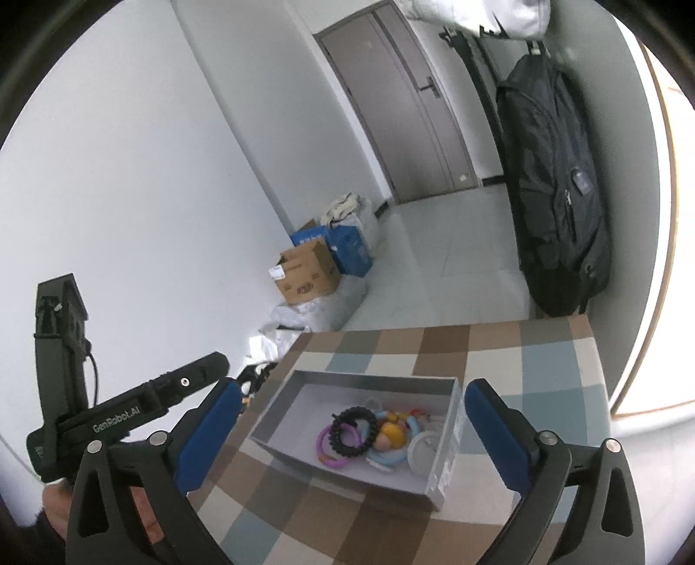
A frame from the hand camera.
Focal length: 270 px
Quick one: depth of the spot at [250, 194]? [centimetres] -> 119.8 cm.
Judging from the image, how far is the spot at [535, 384] from the spot at [534, 177]? [centimetres] -> 28.2 cm.
How far is the spot at [422, 158] located from the spot at [471, 460]? [centimetres] -> 245.8 cm.
